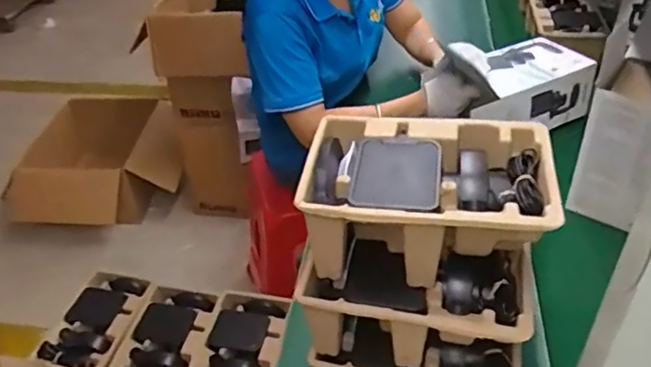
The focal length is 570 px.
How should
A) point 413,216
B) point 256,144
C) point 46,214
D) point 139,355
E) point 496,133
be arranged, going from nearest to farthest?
point 413,216
point 496,133
point 139,355
point 256,144
point 46,214

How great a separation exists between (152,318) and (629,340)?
0.877m

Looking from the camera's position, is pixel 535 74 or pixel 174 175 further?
pixel 174 175

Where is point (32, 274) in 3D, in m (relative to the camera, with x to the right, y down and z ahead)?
(-1.051, 0.326, 2.040)

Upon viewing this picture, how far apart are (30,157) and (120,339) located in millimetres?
1321

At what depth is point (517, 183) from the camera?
506mm

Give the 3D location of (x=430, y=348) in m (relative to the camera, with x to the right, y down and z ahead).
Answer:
(0.116, 0.183, 0.631)

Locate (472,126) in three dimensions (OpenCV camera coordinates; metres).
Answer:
(0.145, -0.056, 0.560)

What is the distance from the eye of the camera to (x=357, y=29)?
1.148 metres

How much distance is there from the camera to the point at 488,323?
0.530 meters

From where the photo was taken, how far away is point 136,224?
204.7 cm

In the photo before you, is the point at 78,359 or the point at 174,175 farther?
the point at 174,175

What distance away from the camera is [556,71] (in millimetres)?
1073

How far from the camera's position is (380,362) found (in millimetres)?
619

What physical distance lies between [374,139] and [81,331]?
2.589 feet

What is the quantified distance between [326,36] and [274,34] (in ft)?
0.323

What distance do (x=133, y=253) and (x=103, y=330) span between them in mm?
971

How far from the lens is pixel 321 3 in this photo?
3.573ft

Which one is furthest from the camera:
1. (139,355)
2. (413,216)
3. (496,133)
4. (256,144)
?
(256,144)

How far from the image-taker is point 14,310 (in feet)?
6.828

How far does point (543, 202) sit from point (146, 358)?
0.783 metres

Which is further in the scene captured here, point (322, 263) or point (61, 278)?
point (61, 278)

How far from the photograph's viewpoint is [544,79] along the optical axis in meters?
1.057
